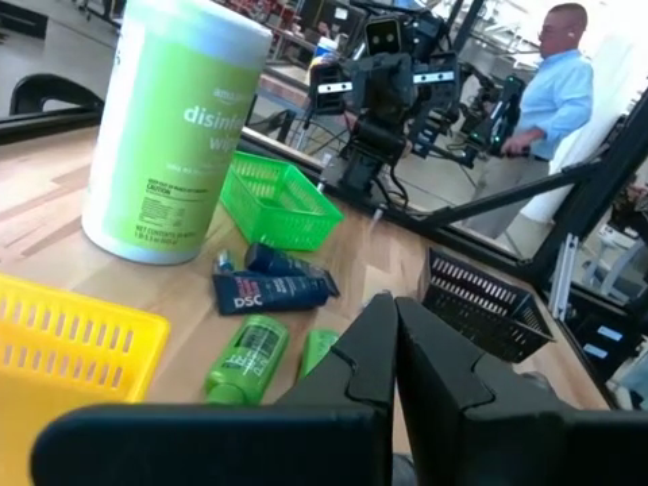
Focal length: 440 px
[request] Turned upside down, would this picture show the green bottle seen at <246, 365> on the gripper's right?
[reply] yes
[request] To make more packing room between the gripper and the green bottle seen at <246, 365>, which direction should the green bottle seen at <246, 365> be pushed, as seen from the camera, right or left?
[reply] left
